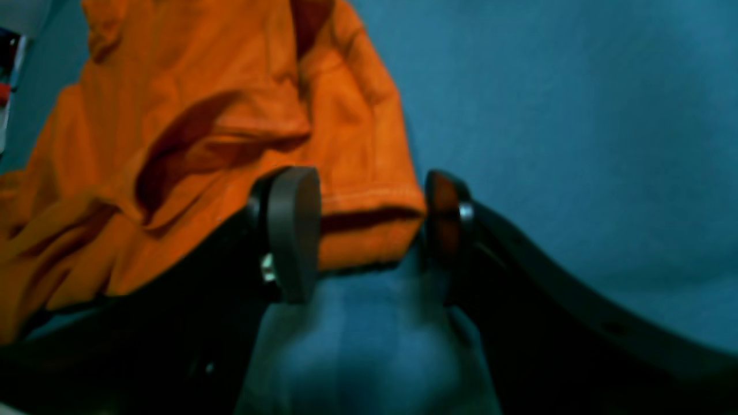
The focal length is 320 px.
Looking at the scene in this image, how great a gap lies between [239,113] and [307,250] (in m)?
0.092

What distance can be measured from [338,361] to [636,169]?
0.134 meters

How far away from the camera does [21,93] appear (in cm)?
40.5

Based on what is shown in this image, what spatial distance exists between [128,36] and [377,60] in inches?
9.19

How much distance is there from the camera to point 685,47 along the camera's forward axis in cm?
9.7

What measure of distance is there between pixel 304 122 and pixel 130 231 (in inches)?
5.89

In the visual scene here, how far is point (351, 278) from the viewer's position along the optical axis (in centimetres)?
14.2

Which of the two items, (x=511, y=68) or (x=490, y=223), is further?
(x=511, y=68)

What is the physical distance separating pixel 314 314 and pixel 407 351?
0.154 ft

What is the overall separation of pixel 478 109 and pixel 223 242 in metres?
0.103

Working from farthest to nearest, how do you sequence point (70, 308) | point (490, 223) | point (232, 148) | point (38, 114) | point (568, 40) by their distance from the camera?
point (38, 114) > point (70, 308) > point (232, 148) > point (568, 40) > point (490, 223)

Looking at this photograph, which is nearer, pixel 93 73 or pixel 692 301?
pixel 692 301

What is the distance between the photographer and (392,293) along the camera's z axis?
0.133 meters

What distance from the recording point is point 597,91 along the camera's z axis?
0.350ft

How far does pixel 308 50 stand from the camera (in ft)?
0.530

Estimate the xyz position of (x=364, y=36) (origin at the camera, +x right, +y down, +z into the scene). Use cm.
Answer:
(-0.3, -7.5, 13.8)

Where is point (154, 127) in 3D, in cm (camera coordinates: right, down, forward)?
(-15.4, -5.8, 22.6)

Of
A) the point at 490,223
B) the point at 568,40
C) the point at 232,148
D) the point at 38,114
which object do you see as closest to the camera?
the point at 490,223

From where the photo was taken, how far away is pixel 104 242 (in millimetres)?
219

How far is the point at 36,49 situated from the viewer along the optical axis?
396mm

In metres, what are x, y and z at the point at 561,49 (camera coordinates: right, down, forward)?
(0.069, -0.057, 0.113)

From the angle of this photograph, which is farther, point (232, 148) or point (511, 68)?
point (232, 148)

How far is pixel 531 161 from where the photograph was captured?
4.46 inches
